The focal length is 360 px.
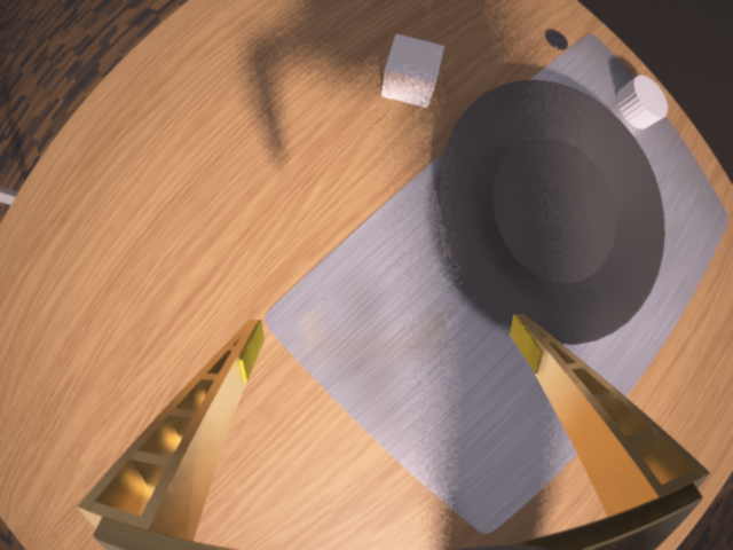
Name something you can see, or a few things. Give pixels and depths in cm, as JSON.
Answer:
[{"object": "block", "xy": [411, 70], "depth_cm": 20.0}, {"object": "coin", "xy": [557, 39], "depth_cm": 23.7}, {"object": "plate", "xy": [552, 210], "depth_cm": 22.5}, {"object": "cap", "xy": [641, 102], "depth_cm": 20.9}]

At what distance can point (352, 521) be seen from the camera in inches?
8.49

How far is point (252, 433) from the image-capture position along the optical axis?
0.22m

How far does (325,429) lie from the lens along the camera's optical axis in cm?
21.9

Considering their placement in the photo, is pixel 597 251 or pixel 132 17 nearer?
pixel 597 251

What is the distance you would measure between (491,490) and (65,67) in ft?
6.90

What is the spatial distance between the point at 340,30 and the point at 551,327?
0.854 feet

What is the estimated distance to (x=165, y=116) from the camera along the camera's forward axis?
0.23 meters

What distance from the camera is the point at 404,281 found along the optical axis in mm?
225

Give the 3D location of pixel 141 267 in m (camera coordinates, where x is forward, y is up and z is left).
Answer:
(0.223, 0.005, 0.159)

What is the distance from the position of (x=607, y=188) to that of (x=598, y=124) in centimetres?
4.9

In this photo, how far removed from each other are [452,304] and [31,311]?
0.34 m

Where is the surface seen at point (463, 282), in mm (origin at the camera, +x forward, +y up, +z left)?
(225, -5, -61)

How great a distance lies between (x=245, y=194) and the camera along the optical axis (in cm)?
22.7

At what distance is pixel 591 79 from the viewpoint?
0.24 m

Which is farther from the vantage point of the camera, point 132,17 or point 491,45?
point 132,17

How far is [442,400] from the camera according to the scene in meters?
0.22

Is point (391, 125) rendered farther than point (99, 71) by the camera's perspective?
No
